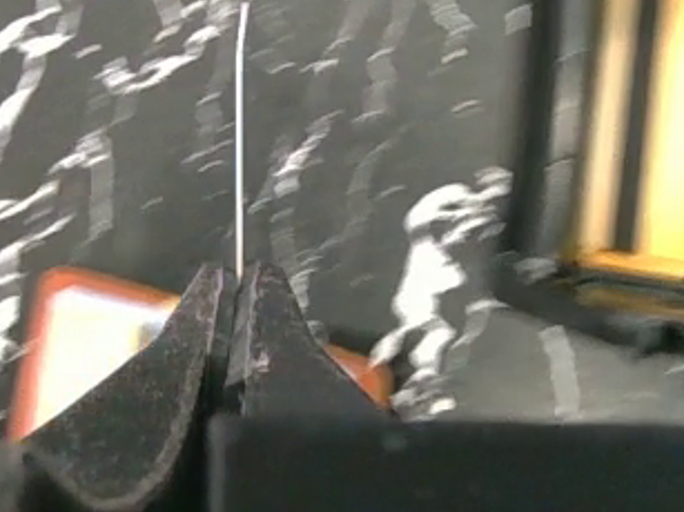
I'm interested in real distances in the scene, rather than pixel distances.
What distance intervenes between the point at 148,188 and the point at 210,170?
29mm

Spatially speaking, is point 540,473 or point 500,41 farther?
point 500,41

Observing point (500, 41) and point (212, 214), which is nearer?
point (500, 41)

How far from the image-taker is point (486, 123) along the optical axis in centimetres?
33.1

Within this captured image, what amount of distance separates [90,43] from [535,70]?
19.1 centimetres

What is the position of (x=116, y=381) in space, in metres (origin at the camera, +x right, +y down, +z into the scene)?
(-0.022, 0.012, 0.096)

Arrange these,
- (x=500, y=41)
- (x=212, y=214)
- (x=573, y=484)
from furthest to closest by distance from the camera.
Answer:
(x=212, y=214) > (x=500, y=41) > (x=573, y=484)

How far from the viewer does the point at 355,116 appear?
0.347 metres

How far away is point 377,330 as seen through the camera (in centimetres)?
34.6

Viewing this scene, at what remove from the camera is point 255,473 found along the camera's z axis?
3.5 centimetres

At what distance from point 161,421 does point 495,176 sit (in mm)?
257

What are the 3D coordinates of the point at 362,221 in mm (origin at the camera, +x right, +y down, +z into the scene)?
(7, -13, 347)

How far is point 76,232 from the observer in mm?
391

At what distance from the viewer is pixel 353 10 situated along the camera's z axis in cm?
34.7

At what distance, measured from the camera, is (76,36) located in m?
0.391

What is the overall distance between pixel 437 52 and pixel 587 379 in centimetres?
12.1

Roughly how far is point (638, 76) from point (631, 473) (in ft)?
0.884

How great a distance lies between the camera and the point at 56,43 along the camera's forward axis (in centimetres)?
39.5

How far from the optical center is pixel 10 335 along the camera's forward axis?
15.88 inches

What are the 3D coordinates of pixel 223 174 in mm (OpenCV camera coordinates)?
(-45, -31, 367)

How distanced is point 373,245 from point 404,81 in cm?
5.9

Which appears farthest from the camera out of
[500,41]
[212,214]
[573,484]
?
[212,214]
